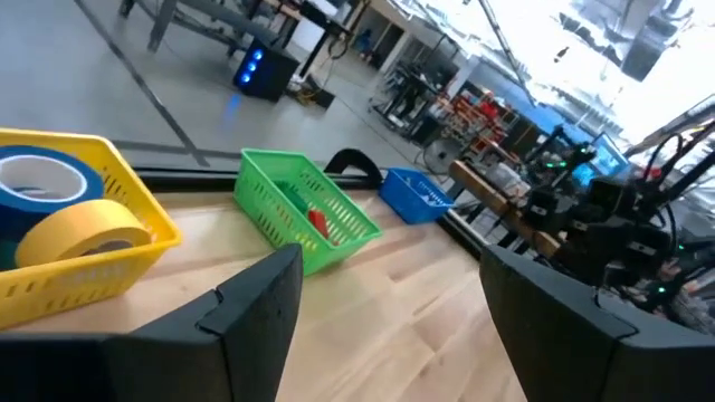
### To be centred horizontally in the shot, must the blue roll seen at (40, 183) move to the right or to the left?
right

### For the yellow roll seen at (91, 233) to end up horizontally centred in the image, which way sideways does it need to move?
right

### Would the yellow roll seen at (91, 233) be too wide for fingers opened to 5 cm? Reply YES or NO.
NO

